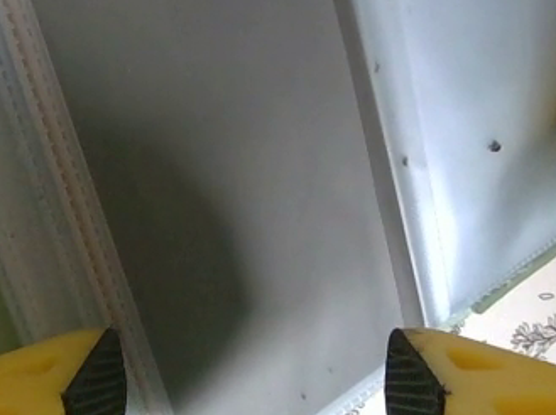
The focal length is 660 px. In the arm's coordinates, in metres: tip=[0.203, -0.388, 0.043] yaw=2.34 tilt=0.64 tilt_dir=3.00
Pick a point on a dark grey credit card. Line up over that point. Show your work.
Dark grey credit card: at (203, 169)
Where the gripper would land: (210, 327)
Gap right in the picture ~ 0.000 m
Gap up in the picture ~ 0.025 m
Picture right, in the arm's axes = (cos(yaw), sin(yaw)) = (cos(2.34), sin(2.34)) = (-0.696, 0.718)
Picture up, in the arm's axes = (-sin(yaw), cos(yaw)) = (-0.718, -0.696)
Move = gap right * picture right + gap up * picture up = 0.000 * (-0.696, 0.718) + 0.025 * (-0.718, -0.696) = (-0.018, -0.017) m
Target = tip + move = (0.203, -0.388) + (-0.018, -0.017) = (0.185, -0.405) m
Distance to move = sqrt((-0.018)**2 + (-0.017)**2) = 0.025 m
Lined up before moving (within 0.02 m)? 0.025 >= 0.02, so no
